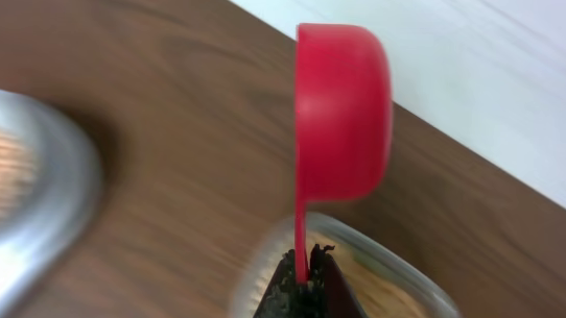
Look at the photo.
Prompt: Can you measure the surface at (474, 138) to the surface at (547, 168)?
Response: 9.3 cm

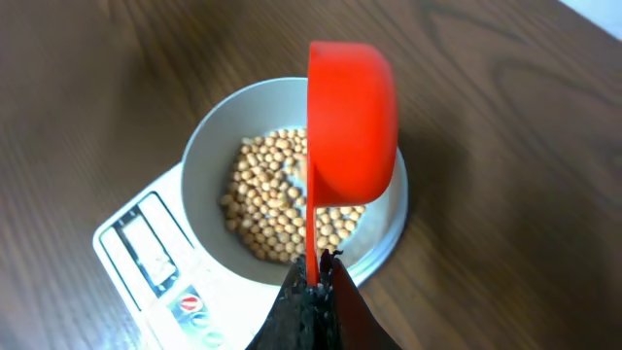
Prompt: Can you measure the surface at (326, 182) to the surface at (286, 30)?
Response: 25.2 cm

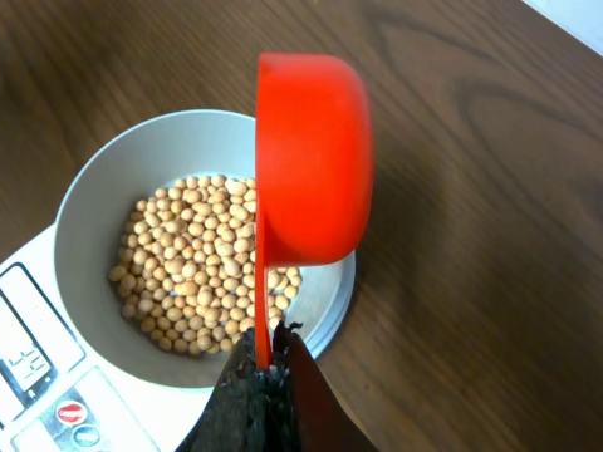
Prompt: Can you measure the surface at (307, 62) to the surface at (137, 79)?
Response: 21.8 cm

